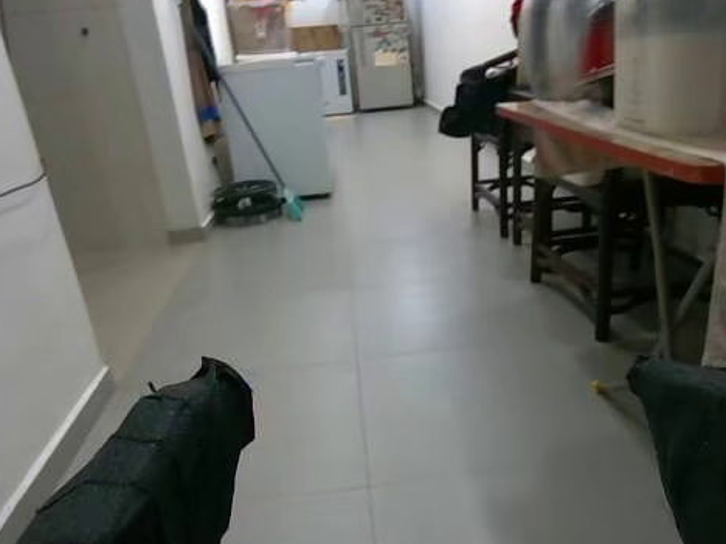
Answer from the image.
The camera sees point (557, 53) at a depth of 115 cm.
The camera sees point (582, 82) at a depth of 109 cm.
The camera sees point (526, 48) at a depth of 127 cm.
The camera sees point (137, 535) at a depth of 7 cm.
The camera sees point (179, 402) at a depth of 9 cm.
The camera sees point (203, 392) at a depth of 9 cm.
